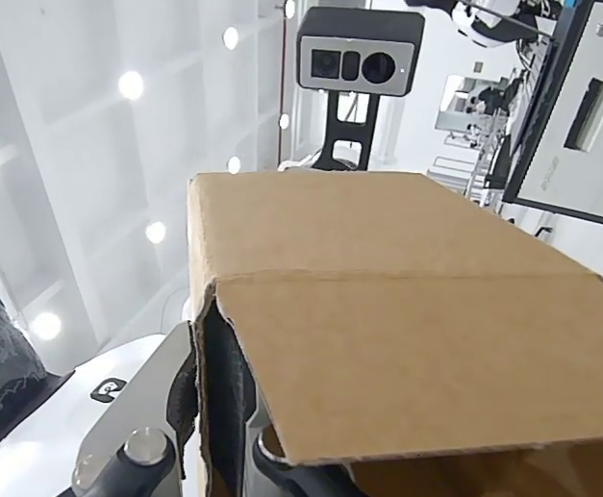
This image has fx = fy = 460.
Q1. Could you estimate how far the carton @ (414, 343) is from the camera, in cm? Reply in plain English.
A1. Relative to the camera, the carton @ (414, 343) sits at a depth of 9 cm.

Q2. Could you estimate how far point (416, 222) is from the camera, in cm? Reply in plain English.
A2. Relative to the camera, point (416, 222) sits at a depth of 13 cm.

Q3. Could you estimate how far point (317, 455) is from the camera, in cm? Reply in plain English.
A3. Relative to the camera, point (317, 455) sits at a depth of 7 cm.

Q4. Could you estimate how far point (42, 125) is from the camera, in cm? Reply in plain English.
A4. Relative to the camera, point (42, 125) sits at a depth of 361 cm.

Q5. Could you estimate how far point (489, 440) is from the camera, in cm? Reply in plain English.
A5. Relative to the camera, point (489, 440) sits at a depth of 7 cm.

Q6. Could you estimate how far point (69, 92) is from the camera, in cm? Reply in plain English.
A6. Relative to the camera, point (69, 92) sits at a depth of 380 cm.

